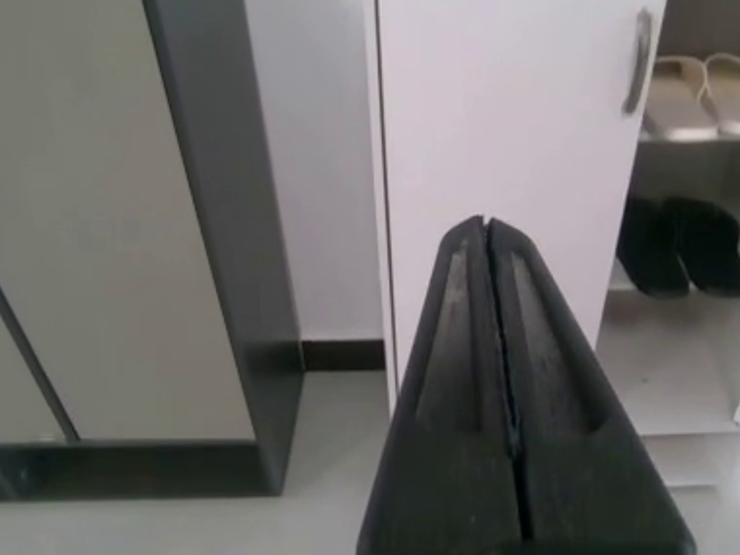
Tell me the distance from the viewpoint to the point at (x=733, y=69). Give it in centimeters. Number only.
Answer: 65.9
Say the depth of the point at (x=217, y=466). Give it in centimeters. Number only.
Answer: 94.8
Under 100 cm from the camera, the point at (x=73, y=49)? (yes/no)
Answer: yes
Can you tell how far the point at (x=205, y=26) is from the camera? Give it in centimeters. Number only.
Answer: 61.7
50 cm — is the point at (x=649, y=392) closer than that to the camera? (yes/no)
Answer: no
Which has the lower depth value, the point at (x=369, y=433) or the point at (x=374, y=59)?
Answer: point at (x=374, y=59)
